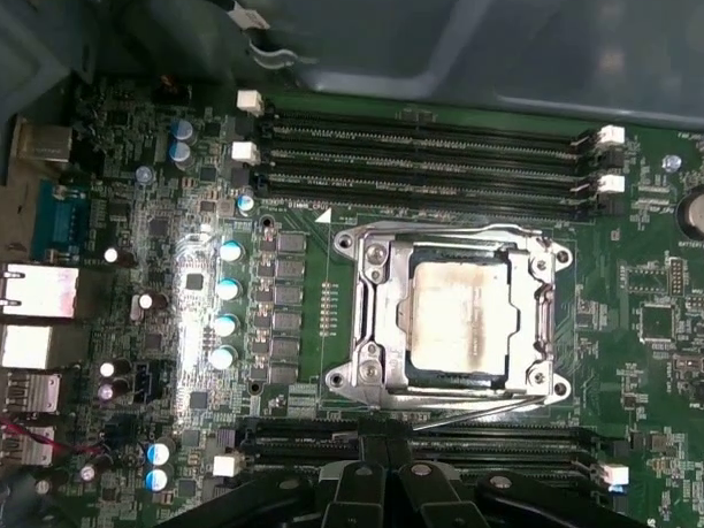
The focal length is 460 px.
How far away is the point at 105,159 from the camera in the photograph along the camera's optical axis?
18.6cm

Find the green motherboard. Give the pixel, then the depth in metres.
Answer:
(301, 364), 0.185 metres

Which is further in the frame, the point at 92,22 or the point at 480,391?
the point at 480,391

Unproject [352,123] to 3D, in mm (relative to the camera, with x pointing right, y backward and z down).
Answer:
(0, -192, -59)

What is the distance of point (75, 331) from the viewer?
16.6 centimetres

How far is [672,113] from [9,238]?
26.9cm

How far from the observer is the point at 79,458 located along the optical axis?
173mm

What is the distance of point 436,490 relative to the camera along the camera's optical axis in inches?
3.88

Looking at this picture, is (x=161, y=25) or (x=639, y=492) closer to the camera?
(x=161, y=25)

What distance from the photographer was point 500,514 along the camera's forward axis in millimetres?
96

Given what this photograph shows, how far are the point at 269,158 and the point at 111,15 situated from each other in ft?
0.222

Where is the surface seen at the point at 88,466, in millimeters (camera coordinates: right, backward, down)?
(-95, -163, 73)

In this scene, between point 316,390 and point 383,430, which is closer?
point 383,430

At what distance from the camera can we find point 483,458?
0.185m

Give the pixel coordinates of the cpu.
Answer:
(460, 319)

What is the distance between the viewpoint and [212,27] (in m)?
0.155

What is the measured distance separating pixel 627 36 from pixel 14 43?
0.182 metres

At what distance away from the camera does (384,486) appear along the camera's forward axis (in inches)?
3.93

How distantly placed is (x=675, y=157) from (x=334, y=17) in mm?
166
